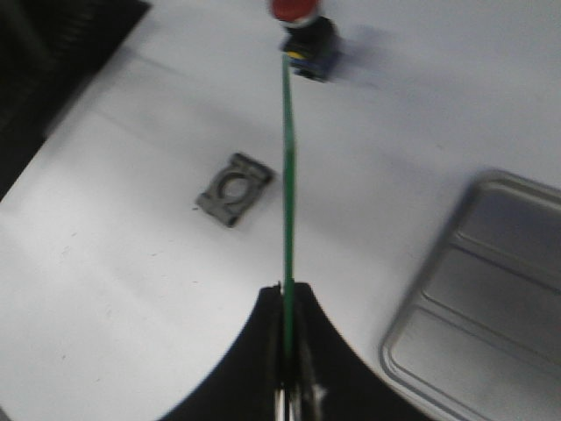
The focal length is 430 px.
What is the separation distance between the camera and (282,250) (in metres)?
0.310

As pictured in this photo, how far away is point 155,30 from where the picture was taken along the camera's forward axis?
1.502 feet

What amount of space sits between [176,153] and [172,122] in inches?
1.40

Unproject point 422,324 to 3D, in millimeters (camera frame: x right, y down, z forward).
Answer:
(86, 74, 258)

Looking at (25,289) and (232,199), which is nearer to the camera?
(232,199)

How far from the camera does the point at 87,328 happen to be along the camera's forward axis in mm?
345

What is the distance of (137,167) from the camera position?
39.2cm

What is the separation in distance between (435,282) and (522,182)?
3.14 inches

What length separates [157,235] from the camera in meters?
0.355

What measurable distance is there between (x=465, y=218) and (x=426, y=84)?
0.109 metres

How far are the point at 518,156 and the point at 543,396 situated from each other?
0.141 m

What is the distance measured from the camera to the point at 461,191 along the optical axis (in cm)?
28.1

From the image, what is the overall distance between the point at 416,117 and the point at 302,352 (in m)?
0.266

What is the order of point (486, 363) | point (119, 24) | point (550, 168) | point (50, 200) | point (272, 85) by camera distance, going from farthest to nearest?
point (119, 24), point (50, 200), point (272, 85), point (550, 168), point (486, 363)

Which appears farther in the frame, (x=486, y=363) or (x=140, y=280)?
(x=140, y=280)

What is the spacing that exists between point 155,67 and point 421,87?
0.259 m

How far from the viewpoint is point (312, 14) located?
0.300 metres

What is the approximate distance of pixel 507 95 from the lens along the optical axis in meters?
0.296

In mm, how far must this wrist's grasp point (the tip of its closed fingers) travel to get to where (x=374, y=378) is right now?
47

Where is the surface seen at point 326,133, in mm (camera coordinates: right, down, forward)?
(38, -52, 334)

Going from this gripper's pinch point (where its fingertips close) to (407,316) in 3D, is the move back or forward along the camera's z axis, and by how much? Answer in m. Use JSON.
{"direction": "forward", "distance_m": 0.146}

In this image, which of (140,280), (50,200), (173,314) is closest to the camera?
(173,314)

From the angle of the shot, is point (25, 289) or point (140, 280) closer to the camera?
point (140, 280)

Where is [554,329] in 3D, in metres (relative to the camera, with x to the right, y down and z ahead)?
(0.149, 0.069, 0.234)

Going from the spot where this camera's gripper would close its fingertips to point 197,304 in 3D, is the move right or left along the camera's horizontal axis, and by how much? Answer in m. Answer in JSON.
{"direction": "left", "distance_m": 0.062}

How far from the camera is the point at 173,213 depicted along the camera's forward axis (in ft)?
1.173

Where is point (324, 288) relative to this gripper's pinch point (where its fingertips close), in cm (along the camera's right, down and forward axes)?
(2.8, 2.7, 17.3)
